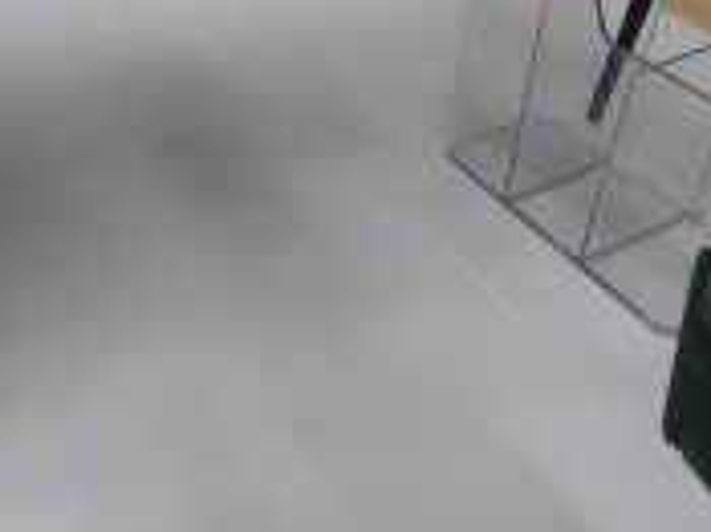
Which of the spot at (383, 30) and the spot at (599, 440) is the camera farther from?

Depth comparison of the spot at (383, 30) and the spot at (599, 440): the farther is the spot at (383, 30).

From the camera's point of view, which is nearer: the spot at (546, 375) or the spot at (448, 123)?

Looking at the spot at (546, 375) and the spot at (448, 123), the camera sits closer to the spot at (546, 375).

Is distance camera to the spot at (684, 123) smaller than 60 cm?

Yes

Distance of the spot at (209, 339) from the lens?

The spot at (209, 339) lies at roughly 29.9 cm from the camera.

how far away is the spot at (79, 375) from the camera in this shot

The camera is separated from the spot at (79, 375) by 28.4 cm.

